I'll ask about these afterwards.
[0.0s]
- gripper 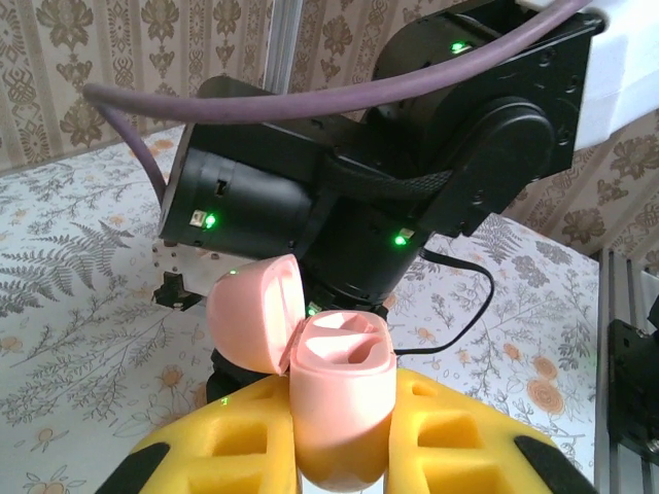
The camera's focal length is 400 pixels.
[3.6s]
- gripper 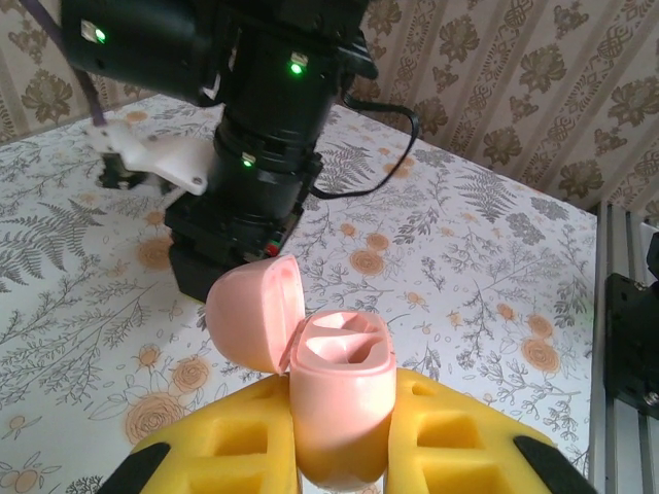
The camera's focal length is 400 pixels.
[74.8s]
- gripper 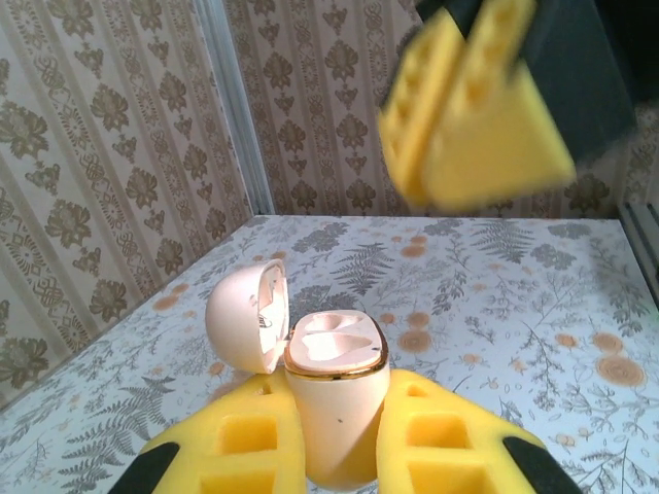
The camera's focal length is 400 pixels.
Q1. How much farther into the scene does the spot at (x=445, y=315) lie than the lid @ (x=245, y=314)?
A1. around 429 millimetres

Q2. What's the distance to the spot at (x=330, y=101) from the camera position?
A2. around 800 millimetres

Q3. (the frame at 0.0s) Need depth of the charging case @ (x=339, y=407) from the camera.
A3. around 67 millimetres

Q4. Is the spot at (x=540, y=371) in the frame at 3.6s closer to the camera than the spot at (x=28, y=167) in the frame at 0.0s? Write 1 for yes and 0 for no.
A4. 1

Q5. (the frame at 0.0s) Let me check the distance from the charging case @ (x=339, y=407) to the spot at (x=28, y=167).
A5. around 612 millimetres

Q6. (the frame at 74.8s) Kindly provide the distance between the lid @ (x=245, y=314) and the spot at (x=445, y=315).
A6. around 463 millimetres

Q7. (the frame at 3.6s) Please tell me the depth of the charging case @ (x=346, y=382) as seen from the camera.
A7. around 67 millimetres

